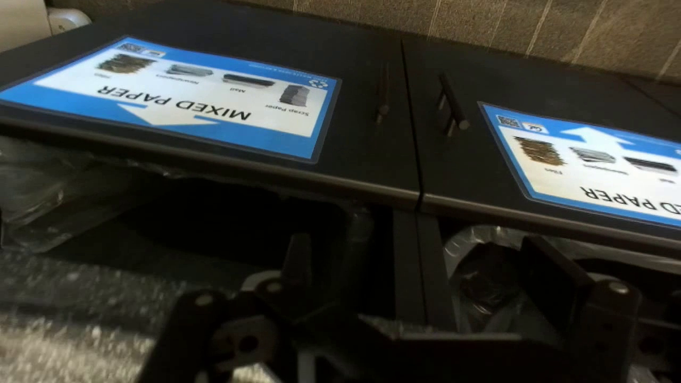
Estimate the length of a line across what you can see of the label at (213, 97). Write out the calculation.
Physical size ≈ 28.9 cm
Opposite edges: (57, 68), (328, 119)
Size in pixels = √((328 − 57)² + (119 − 68)²) = 276 px
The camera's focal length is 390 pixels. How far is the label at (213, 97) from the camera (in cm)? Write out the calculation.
Depth = focal length × physical size ÷ size in pixels = 390 × 28.9 ÷ 276 = 40.8 cm
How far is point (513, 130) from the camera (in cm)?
48.0
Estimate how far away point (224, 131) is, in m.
0.357
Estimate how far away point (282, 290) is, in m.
0.109
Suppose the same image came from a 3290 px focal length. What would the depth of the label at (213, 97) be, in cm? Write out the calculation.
Depth = focal length × physical size ÷ size in pixels = 3290 × 28.9 ÷ 276 = 344.5 cm
